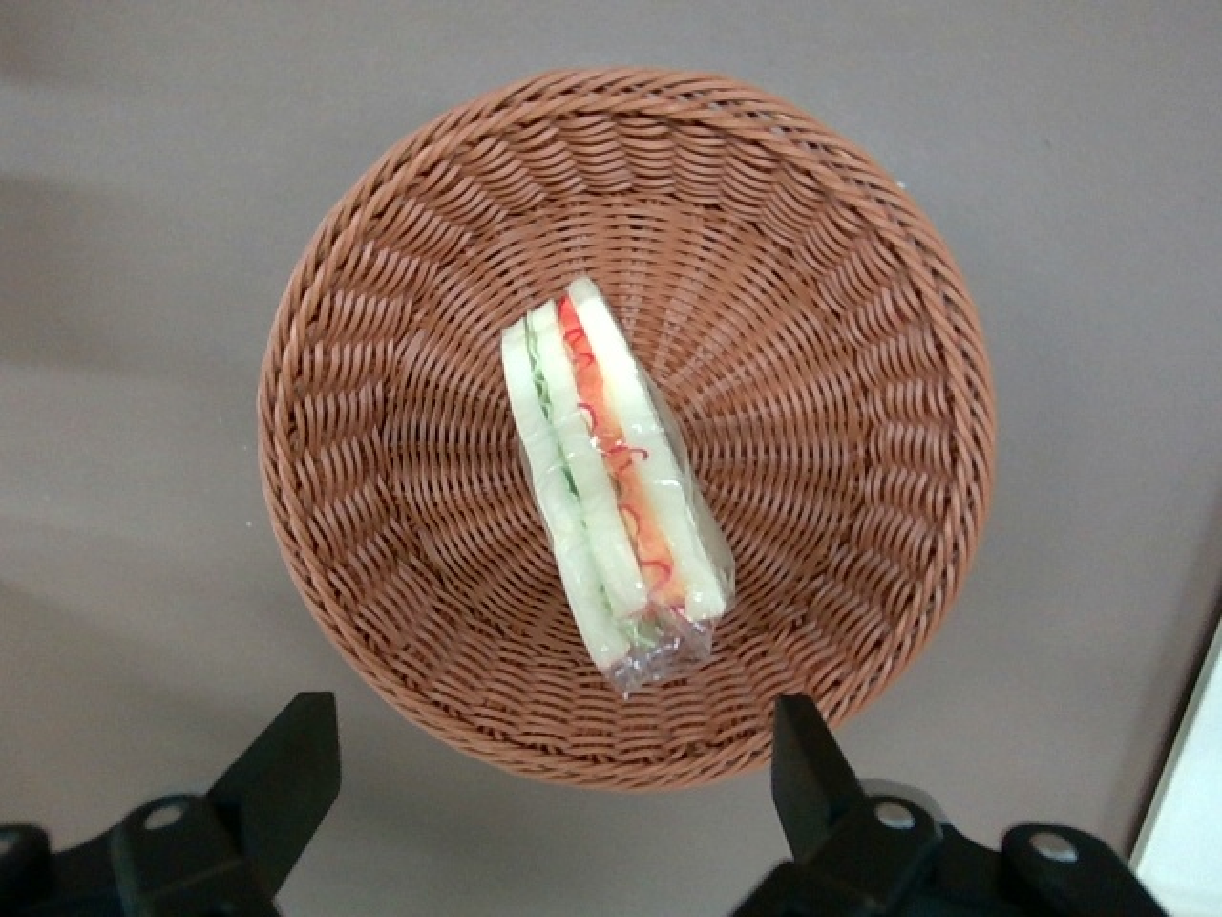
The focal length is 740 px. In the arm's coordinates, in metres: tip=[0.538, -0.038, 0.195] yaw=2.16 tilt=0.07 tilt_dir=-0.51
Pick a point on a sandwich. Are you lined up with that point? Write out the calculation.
Sandwich: at (613, 488)
Going straight down, the gripper lands at: (590, 587)
Offset right in the image ≈ 0.006 m
Offset up in the image ≈ 0.029 m
Image right, in the arm's axes = (cos(yaw), sin(yaw)) = (cos(2.16), sin(2.16)) = (-0.556, 0.831)
Image up, in the arm's axes = (-sin(yaw), cos(yaw)) = (-0.831, -0.556)
Move = offset right × image right + offset up × image up = 0.006 × (-0.556, 0.831) + 0.029 × (-0.831, -0.556) = (-0.027, -0.011) m
New position = tip + move = (0.538, -0.038) + (-0.027, -0.011) = (0.511, -0.049) m
Distance to move = √((-0.027)² + (-0.011)²) = 0.029 m
Lined up (within 0.02 m)? 0.029 ≥ 0.02, so no
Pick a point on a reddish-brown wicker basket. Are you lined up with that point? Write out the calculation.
Reddish-brown wicker basket: at (384, 384)
Going straight down, the gripper lands at: (590, 587)
Offset right in the image ≈ -0.102 m
Offset up in the image ≈ 0.056 m
Image right, in the arm's axes = (cos(yaw), sin(yaw)) = (cos(2.16), sin(2.16)) = (-0.556, 0.831)
Image up, in the arm's axes = (-sin(yaw), cos(yaw)) = (-0.831, -0.556)
Move = offset right × image right + offset up × image up = -0.102 × (-0.556, 0.831) + 0.056 × (-0.831, -0.556) = (0.010, -0.116) m
New position = tip + move = (0.538, -0.038) + (0.010, -0.116) = (0.548, -0.154) m
Distance to move = √(0.010² + (-0.116)²) = 0.116 m
Lined up (within 0.02 m)? 0.116 ≥ 0.02, so no
